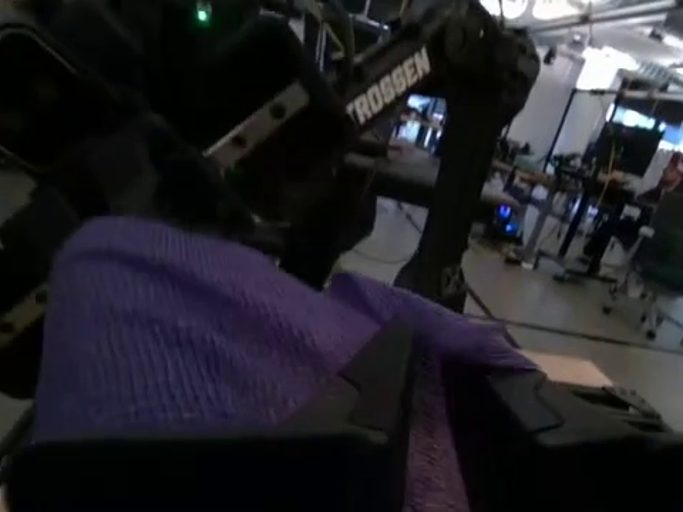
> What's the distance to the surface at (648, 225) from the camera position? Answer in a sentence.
The camera is separated from the surface at (648, 225) by 3.458 m.
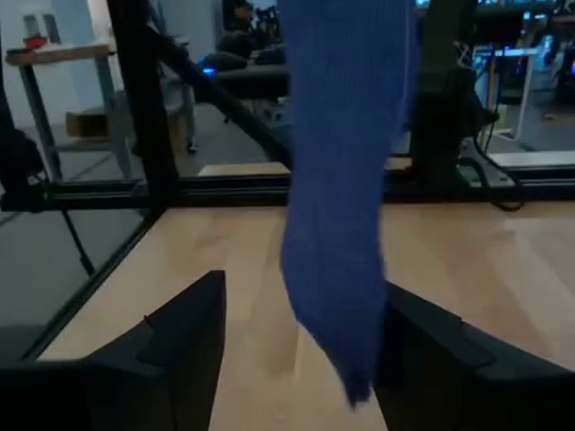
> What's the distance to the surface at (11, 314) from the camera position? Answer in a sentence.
The camera is separated from the surface at (11, 314) by 1.536 m.
